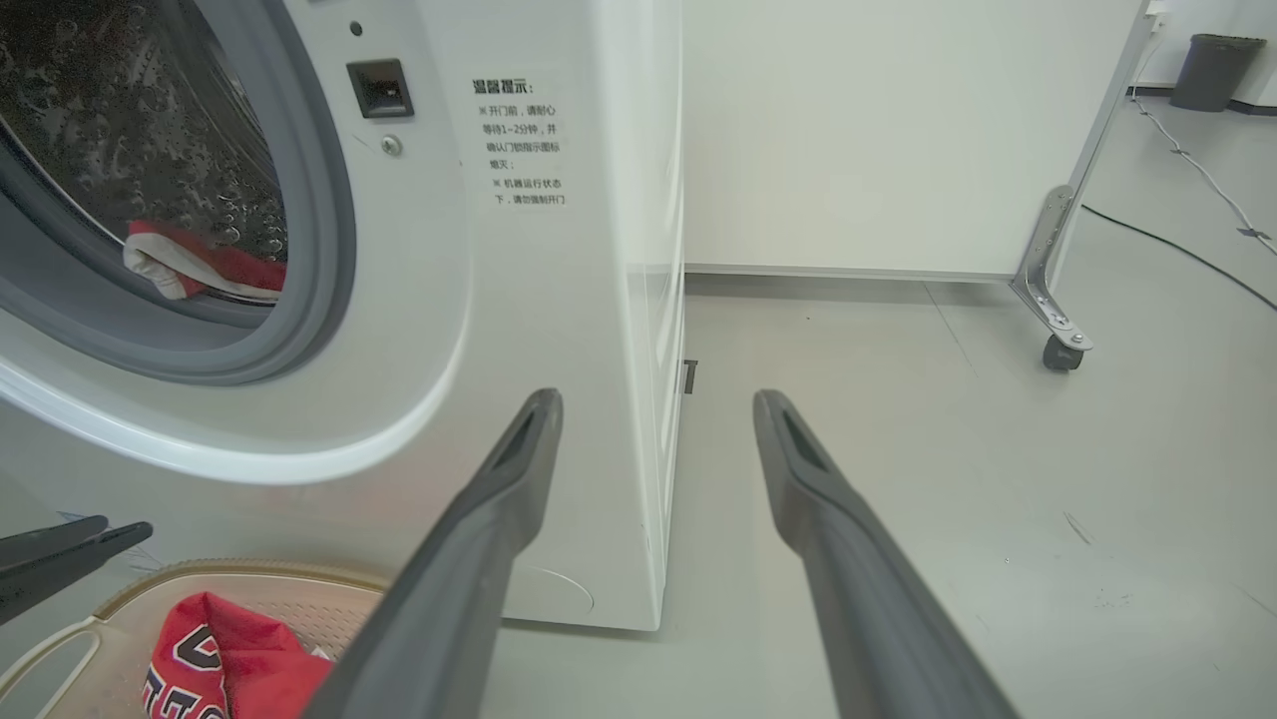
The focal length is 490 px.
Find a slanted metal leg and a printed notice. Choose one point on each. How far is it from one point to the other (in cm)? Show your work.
Slanted metal leg: pixel (1062, 358), depth ~ 72.5 cm
Printed notice: pixel (516, 113), depth ~ 18.0 cm
Offset in the image plane ~ 69.1 cm
Depth offset = 72.5 - 18.0 = 54.5 cm
Straight-line distance = sqrt(offset in the image plane**2 + depth offset**2) = sqrt(69.1**2 + 54.5**2) = 88.0 cm
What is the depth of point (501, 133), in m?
0.184
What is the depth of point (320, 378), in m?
0.304
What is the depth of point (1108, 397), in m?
0.697
